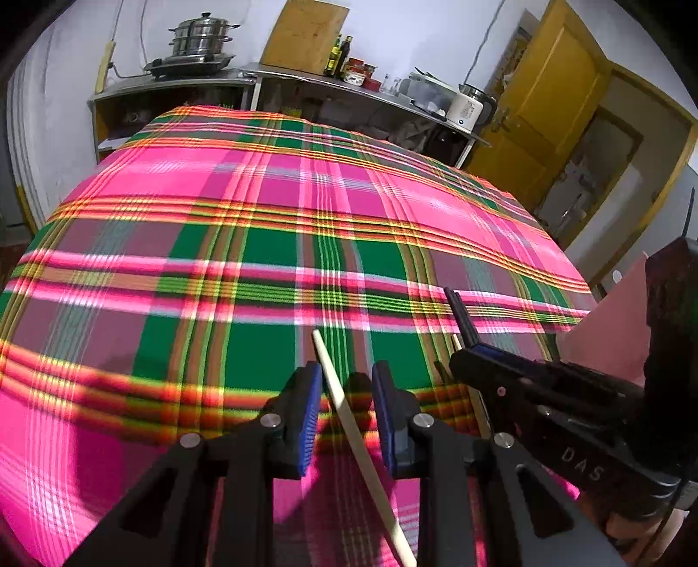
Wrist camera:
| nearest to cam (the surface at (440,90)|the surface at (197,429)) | The surface at (197,429). |
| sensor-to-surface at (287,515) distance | 82 mm. |
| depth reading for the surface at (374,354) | 144 mm. |
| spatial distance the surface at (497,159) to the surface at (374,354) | 1616 mm. |
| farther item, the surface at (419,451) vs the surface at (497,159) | The surface at (497,159). |
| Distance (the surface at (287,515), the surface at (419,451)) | 64 mm. |
